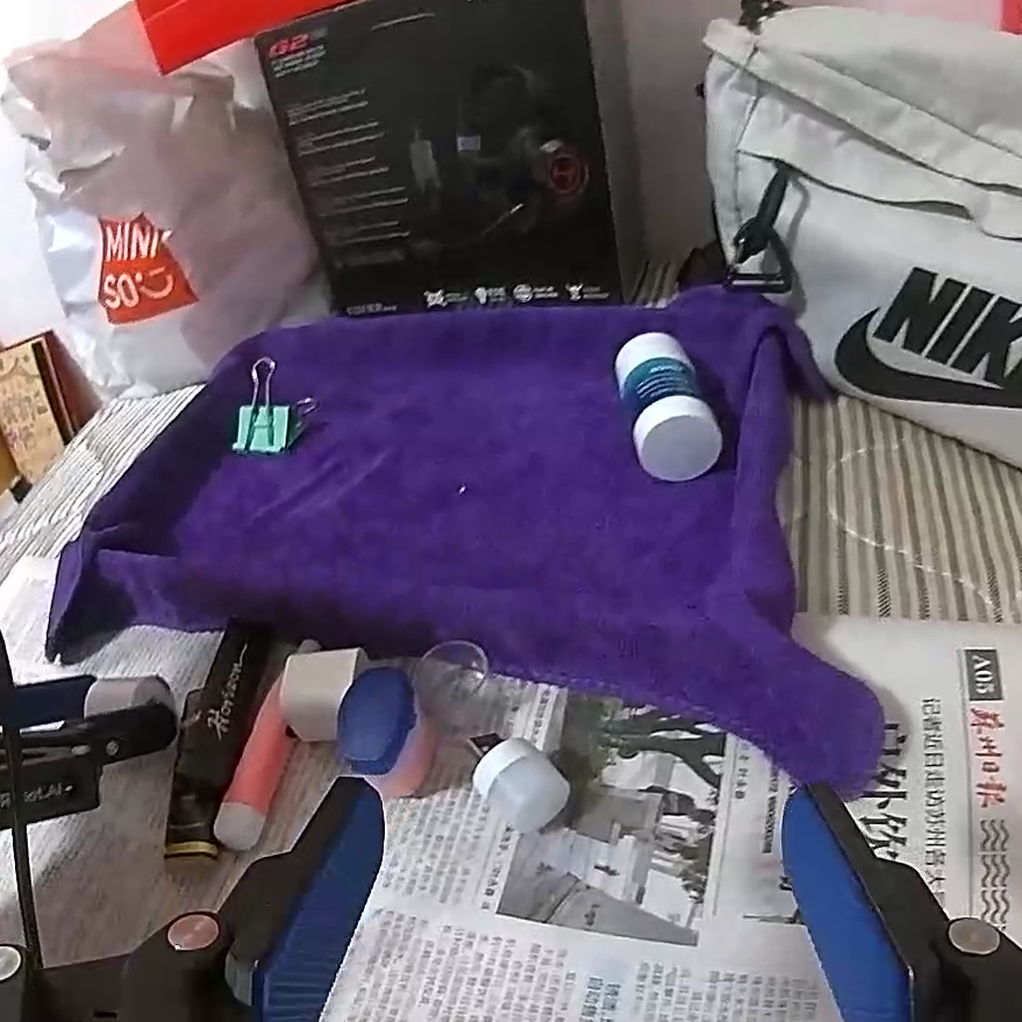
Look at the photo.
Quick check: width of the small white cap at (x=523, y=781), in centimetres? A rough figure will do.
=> 3 centimetres.
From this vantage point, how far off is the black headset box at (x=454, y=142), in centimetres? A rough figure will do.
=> 35 centimetres.
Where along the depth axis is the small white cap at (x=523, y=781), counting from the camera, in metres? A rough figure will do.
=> 0.21 metres.
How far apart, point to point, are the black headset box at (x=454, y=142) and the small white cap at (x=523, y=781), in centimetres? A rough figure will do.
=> 37 centimetres.
